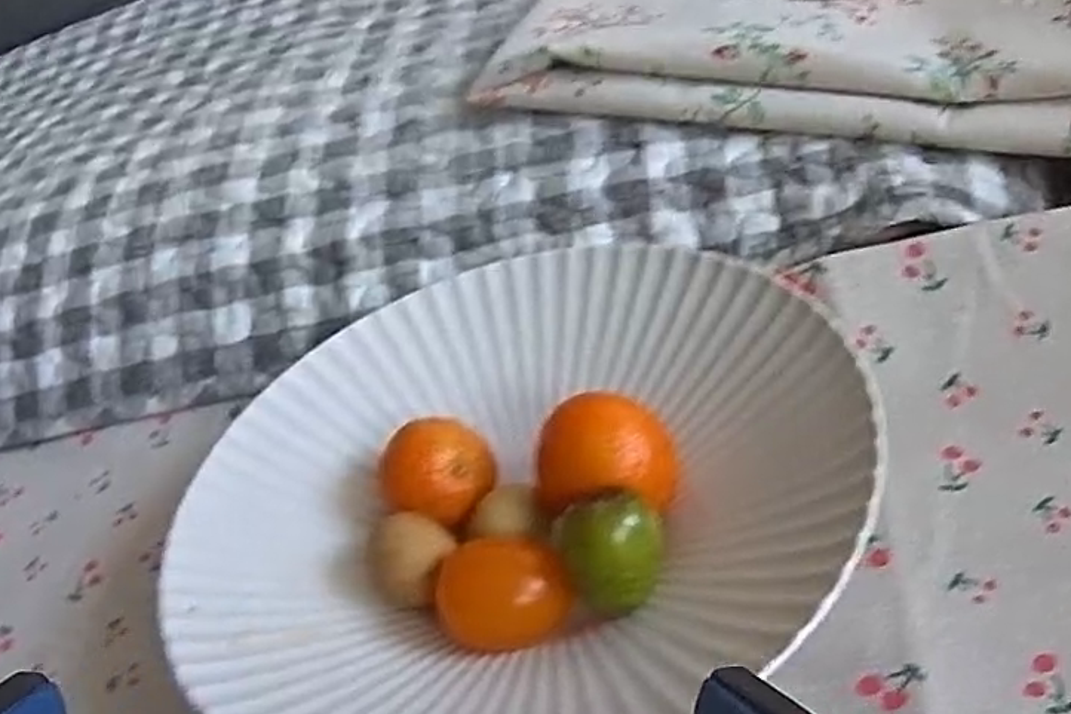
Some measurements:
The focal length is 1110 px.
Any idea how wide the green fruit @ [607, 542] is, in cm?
About 2.8 centimeters
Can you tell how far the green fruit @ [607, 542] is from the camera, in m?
About 0.285 meters
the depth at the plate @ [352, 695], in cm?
About 29.8 centimeters
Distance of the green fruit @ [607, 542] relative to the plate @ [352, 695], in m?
About 0.081 meters
